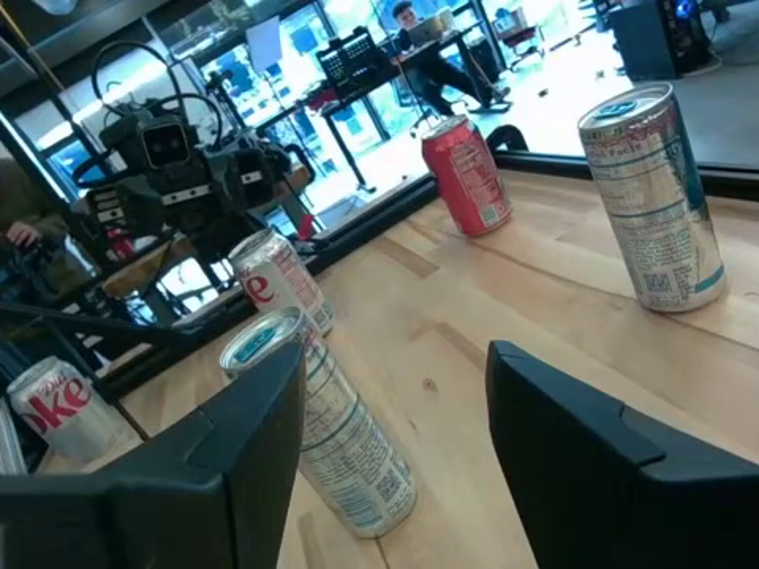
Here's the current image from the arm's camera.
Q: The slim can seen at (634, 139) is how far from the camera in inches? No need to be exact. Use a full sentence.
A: The camera's distance to the slim can seen at (634, 139) comes out to 11 inches.
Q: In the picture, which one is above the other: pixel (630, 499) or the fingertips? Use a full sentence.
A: The fingertips appear above pixel (630, 499) in the picture.
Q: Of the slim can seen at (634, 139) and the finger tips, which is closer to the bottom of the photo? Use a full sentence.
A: The finger tips are closer to the bottom edge than the slim can seen at (634, 139).
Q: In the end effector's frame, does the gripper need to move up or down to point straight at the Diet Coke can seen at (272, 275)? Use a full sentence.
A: In the gripper frame, the vertical direction toward the Diet Coke can seen at (272, 275) is down.
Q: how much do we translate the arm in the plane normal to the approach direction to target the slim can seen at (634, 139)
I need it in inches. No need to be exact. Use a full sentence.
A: The end effector points straight at the slim can seen at (634, 139) after shifting 5 inches to the right and 1 inch up.
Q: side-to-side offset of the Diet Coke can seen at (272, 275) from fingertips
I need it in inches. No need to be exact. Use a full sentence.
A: Laterally, the Diet Coke can seen at (272, 275) lies away from the gripper tips by 4 inches to the left.
